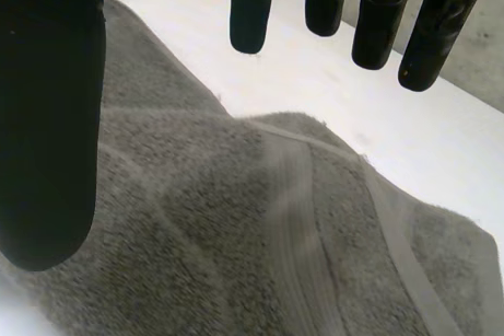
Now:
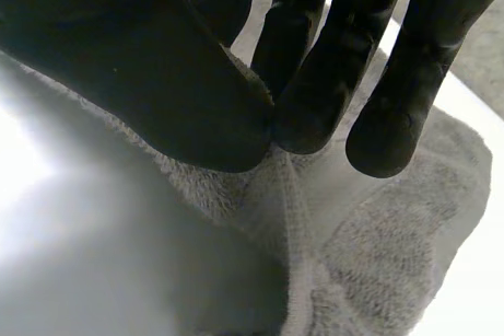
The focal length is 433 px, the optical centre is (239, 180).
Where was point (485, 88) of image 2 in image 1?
[456, 74]
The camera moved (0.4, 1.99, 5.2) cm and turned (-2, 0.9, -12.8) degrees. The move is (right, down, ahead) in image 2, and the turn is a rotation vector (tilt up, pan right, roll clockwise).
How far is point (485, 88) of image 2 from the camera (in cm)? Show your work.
Match in image 1: (456, 74)
Lens distortion: small
Corrected for the turn = (456, 74) rotated by (2, -0.9, 12.8) degrees = (469, 109)
Parallax in y = 109 - 88 = 21 px
Pixels from centre = 109 - 180 = -71 px
Depth = (focal length × move down - pixels from centre × move ahead) / parallax = (433 × 1.99 - (-71) × 5.2) / 21 = (861.67 - (-369.2)) / 21 = 1230.87 / 21 = 58.6 cm
